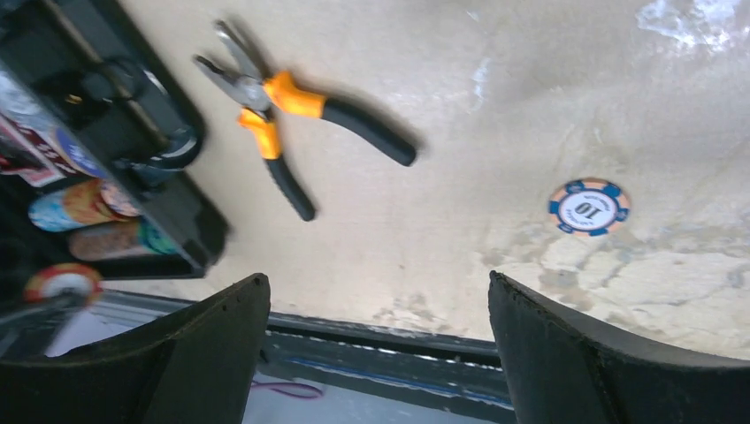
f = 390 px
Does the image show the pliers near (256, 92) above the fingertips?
Yes.
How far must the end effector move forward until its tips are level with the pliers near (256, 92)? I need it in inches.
Approx. 4.9 inches.
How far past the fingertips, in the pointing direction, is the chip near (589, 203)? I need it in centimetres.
Approx. 6.6 centimetres.
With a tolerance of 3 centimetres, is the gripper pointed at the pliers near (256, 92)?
No.
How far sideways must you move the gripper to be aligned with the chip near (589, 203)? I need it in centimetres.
11.5 centimetres to the right.
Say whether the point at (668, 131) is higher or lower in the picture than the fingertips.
Higher.
